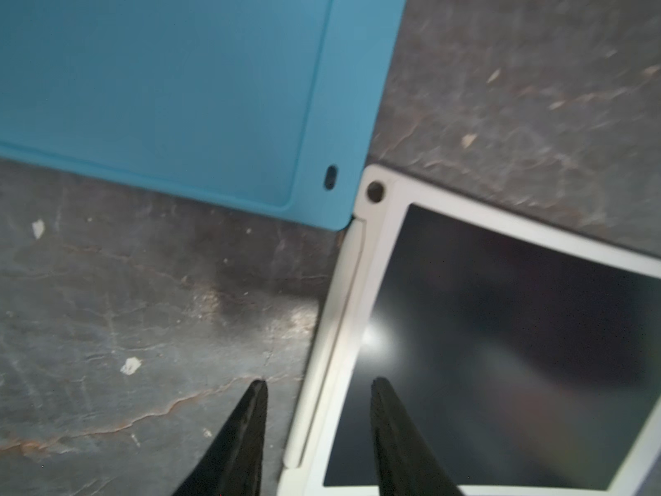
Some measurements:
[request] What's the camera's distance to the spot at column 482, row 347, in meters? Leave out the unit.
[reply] 0.149
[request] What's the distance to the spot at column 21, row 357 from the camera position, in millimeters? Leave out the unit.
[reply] 103
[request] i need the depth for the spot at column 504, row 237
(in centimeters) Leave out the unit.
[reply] 13.3
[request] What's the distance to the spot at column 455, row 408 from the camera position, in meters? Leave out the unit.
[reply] 0.156
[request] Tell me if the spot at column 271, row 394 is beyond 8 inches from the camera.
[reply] No
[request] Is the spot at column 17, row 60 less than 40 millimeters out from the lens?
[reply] No
